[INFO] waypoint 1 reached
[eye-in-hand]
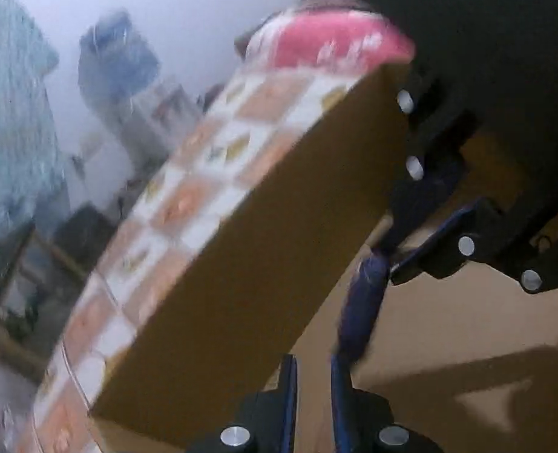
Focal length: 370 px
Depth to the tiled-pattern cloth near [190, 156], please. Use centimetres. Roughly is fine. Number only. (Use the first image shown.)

53

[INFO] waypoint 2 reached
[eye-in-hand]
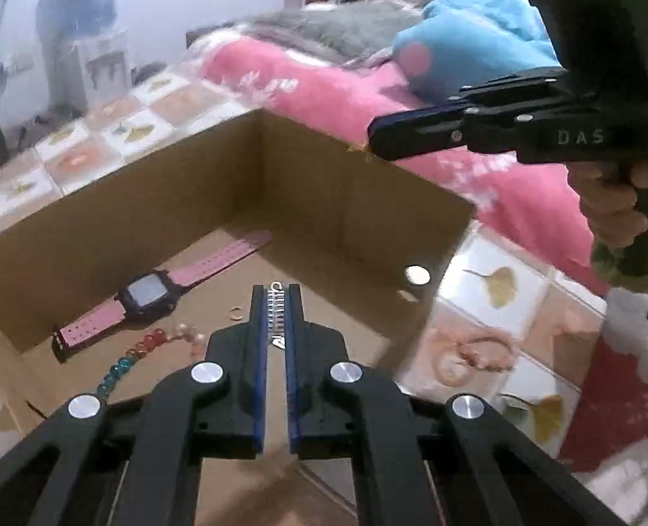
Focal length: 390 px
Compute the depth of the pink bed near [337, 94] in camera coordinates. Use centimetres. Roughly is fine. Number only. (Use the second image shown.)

56

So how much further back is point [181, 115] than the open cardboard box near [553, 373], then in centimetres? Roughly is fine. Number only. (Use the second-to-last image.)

147

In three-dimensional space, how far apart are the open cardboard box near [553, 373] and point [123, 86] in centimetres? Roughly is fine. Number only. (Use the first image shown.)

164

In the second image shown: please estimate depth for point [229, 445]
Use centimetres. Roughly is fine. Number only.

7

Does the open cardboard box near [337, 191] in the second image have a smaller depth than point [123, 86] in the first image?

yes

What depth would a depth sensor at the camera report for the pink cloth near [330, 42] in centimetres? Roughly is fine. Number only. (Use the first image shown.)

54

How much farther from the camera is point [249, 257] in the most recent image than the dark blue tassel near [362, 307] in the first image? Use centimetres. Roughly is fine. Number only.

23

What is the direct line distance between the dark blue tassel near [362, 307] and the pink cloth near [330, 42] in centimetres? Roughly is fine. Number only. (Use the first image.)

52

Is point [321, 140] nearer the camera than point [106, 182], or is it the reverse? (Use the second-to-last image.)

point [321, 140]

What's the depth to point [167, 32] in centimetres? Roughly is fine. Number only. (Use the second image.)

163

